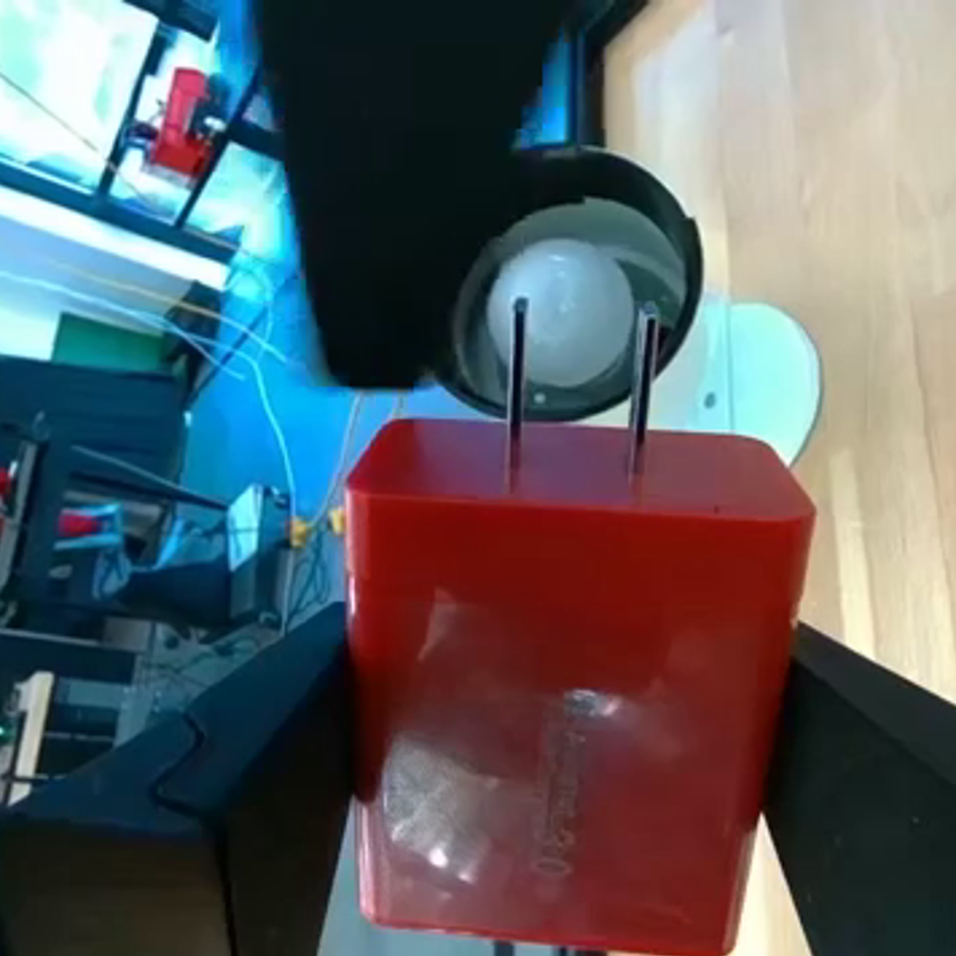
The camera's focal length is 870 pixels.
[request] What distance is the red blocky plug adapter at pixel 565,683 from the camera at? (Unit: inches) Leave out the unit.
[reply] 4
